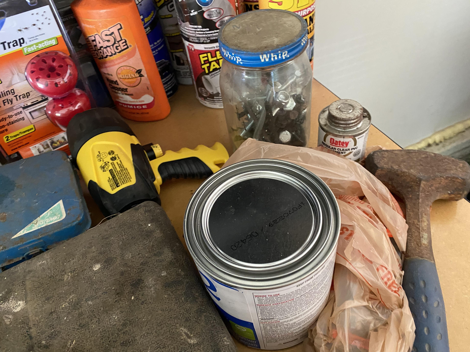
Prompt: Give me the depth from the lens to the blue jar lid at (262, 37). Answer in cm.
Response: 42.1 cm

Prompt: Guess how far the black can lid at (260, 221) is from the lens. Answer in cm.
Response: 36.2 cm

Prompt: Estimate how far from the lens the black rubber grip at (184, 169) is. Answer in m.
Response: 0.497 m

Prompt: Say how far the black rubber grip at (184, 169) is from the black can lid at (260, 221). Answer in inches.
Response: 6.2 in

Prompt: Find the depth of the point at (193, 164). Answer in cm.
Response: 49.9 cm

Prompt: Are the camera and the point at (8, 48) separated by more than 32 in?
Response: no

